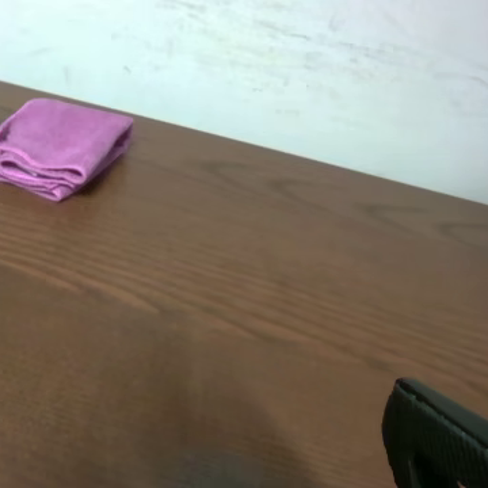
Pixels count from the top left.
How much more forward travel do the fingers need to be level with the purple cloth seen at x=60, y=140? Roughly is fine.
approx. 37 cm
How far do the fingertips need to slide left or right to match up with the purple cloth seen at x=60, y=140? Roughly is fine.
left 12 cm
